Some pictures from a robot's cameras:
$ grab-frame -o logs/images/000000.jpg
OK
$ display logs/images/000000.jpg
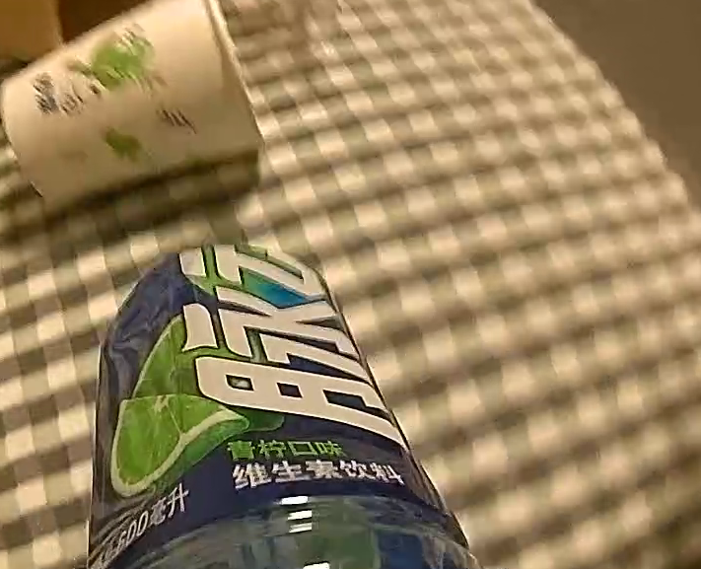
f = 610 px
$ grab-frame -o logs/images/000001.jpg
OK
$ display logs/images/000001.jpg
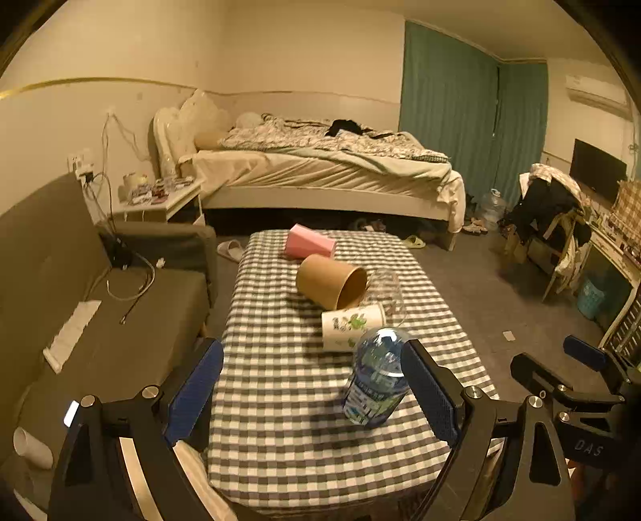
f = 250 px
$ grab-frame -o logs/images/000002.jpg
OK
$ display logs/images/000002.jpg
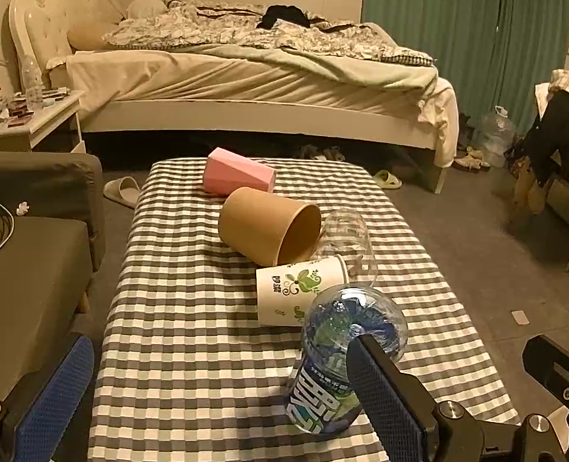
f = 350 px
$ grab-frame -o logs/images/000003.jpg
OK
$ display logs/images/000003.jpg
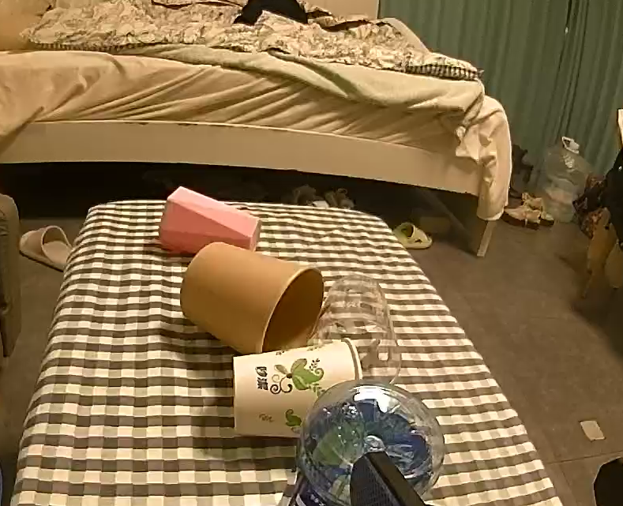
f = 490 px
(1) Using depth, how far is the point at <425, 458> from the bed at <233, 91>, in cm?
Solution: 139.1cm
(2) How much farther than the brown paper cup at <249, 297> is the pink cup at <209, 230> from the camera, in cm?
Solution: 13.7cm
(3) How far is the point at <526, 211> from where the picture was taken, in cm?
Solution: 237.9cm
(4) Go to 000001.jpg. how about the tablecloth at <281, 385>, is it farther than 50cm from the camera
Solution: no
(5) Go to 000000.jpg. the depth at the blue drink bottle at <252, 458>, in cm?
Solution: 9.1cm
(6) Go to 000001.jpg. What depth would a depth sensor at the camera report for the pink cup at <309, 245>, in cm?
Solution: 49.4cm
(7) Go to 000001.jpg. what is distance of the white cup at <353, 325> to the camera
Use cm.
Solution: 30.5cm
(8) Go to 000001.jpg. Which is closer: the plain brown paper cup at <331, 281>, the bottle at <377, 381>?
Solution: the bottle
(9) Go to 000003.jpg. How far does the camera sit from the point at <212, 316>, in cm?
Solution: 36.0cm
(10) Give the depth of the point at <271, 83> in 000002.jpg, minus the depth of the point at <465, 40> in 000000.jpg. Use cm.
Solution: 112.8cm
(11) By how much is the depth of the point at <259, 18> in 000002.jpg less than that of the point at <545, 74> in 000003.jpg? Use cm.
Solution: 142.3cm
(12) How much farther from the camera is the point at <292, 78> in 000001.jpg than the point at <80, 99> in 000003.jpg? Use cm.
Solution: 80.9cm
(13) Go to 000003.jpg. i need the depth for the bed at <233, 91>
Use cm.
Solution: 143.0cm
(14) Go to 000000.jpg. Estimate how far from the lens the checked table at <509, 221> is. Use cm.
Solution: 22.6cm
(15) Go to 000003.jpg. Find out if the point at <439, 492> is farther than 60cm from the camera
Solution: no
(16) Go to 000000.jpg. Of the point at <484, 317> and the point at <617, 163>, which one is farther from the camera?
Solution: the point at <617, 163>
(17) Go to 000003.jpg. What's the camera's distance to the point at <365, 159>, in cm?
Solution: 161.3cm
